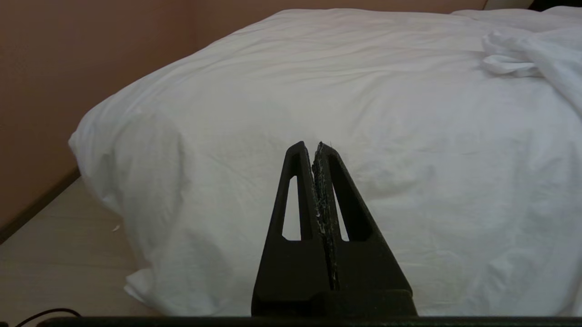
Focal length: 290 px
### What's the range from the camera to the surface at (518,248)?
The surface at (518,248) sits about 0.496 m away.

### what depth is the surface at (142,205) at
Estimated at 0.527 m.

### Need depth of the surface at (492,253) from the camera.
0.487 m or so.

### please estimate depth for the surface at (531,298)
I'd estimate 0.490 m.

### From the camera's point of view, is the surface at (105,134) or the surface at (374,206) farther away?
The surface at (105,134) sits farther back.

